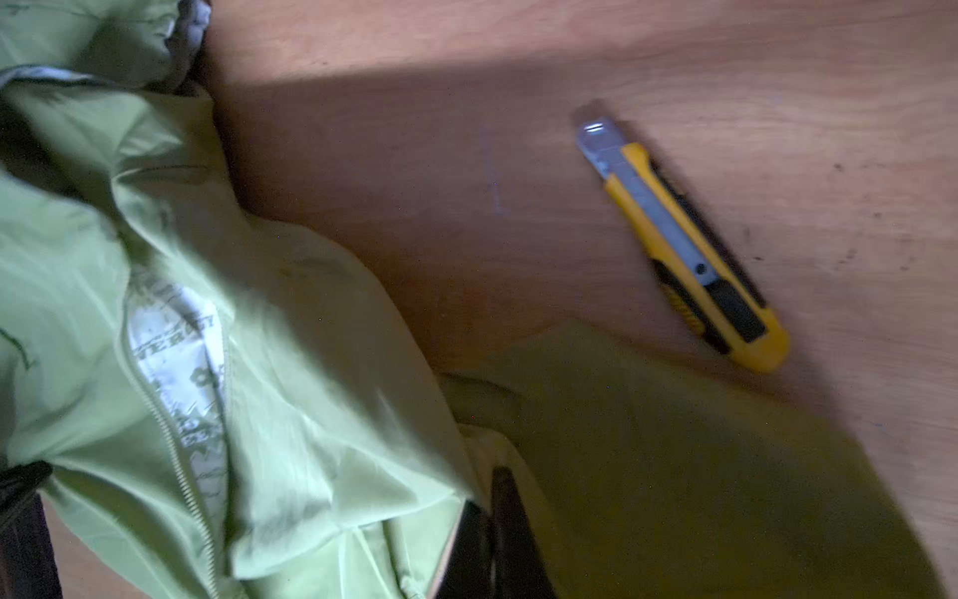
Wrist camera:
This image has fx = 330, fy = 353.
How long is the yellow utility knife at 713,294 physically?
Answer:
6.3 inches.
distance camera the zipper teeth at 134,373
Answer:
8.3 inches.
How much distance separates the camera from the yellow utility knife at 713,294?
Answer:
6.9 inches.
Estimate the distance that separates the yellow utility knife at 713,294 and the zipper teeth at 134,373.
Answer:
13.7 inches.
